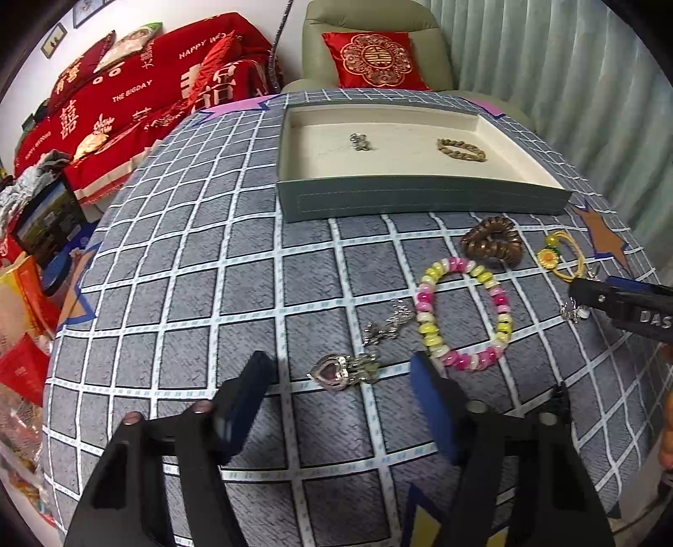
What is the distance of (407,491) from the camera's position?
8.7 cm

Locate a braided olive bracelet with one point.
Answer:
(462, 150)

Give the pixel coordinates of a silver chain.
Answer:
(387,326)

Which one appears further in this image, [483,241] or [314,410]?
[483,241]

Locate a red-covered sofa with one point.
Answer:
(126, 93)

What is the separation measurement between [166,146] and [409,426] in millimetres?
484

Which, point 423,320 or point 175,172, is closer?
point 423,320

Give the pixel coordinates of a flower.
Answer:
[564,255]

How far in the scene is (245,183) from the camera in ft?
0.71

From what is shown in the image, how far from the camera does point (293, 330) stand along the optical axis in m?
0.14

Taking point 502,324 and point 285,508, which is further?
point 502,324

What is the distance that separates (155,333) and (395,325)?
5.74 inches

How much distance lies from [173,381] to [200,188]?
19.0 cm

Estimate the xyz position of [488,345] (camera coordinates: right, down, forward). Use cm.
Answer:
(8.4, 3.2, 12.7)

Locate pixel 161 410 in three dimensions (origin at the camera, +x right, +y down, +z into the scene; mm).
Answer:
(-97, 66, 106)

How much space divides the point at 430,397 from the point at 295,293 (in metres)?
0.09

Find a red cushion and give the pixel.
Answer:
(372, 59)

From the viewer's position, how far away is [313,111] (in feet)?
0.93

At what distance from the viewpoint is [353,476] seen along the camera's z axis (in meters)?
0.09

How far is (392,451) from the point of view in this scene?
0.10m

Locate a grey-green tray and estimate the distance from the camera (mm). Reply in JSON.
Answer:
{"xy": [421, 198], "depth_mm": 176}

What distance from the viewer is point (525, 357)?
0.12 m

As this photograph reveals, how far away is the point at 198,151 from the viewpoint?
28.0 centimetres
